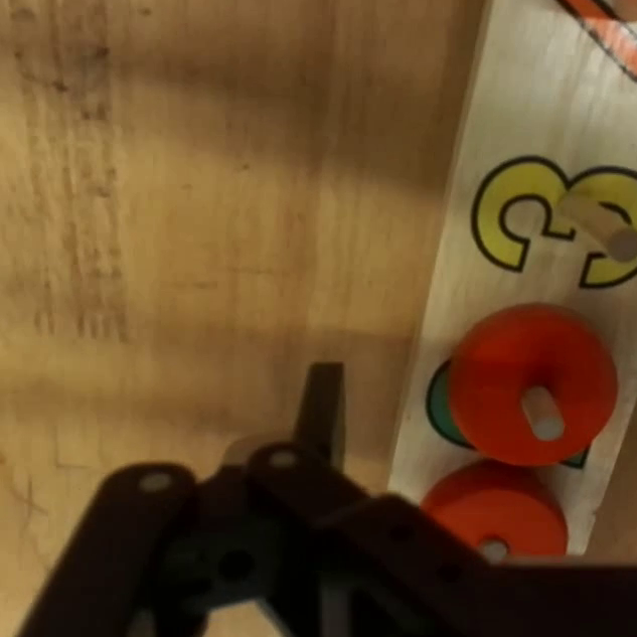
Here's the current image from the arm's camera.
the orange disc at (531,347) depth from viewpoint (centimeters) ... 16.2
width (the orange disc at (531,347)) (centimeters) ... 3.7
